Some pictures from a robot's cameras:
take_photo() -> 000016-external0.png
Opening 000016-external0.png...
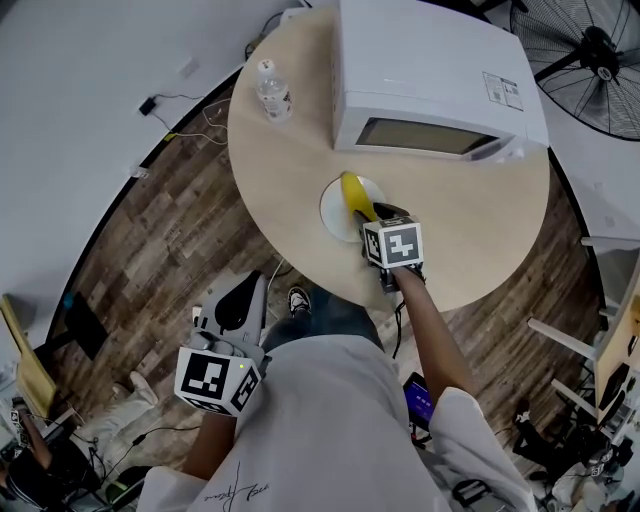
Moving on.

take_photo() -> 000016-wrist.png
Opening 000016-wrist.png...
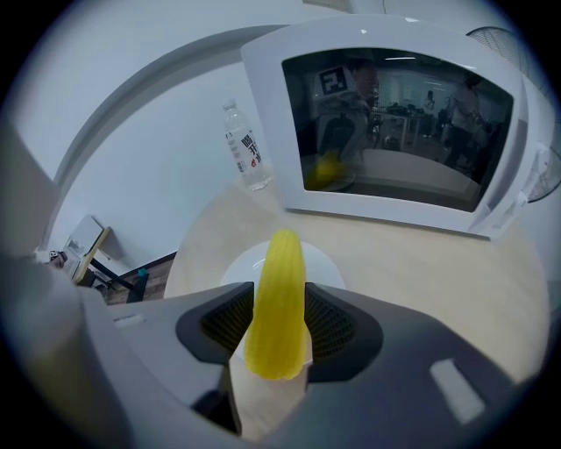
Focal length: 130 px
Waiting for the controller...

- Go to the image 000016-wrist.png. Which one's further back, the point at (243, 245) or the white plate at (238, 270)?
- The point at (243, 245).
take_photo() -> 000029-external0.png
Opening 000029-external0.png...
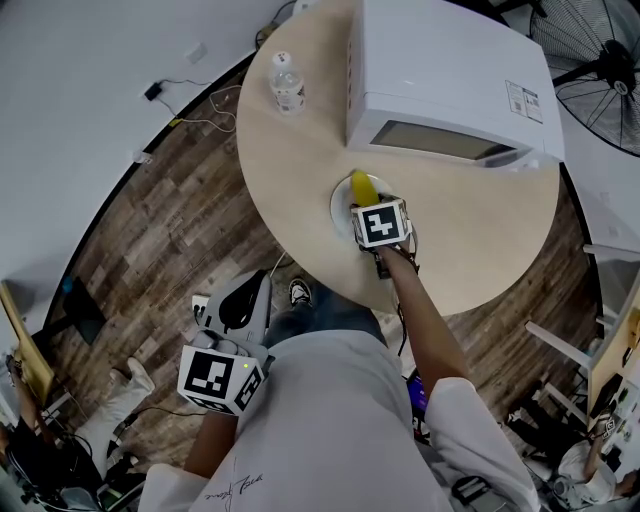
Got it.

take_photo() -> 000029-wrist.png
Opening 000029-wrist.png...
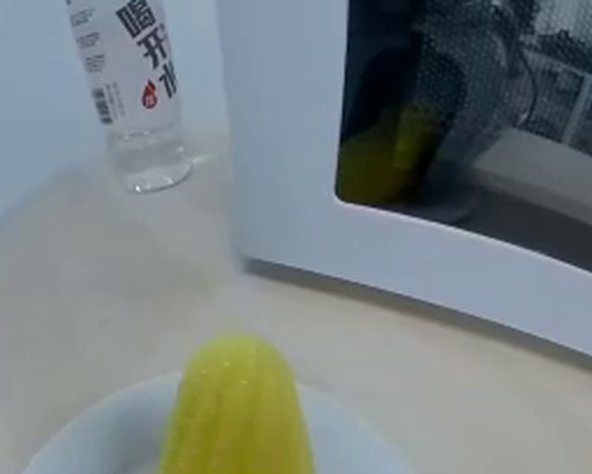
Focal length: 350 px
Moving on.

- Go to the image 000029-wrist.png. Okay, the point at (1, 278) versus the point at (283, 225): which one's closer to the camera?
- the point at (283, 225)
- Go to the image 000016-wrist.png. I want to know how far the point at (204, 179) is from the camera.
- About 91.8 cm.
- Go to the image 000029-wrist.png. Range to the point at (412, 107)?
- Estimated at 12.8 cm.
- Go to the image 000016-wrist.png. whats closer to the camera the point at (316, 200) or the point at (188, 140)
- It's the point at (316, 200).
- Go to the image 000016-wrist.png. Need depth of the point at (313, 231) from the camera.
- Maybe 21.1 cm.
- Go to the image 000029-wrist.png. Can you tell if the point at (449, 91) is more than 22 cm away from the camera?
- No.
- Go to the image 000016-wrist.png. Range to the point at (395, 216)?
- The depth is 16.1 cm.
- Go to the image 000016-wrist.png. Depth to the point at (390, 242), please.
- Maybe 16.2 cm.
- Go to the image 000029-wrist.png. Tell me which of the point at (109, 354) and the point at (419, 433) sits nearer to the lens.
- The point at (419, 433).
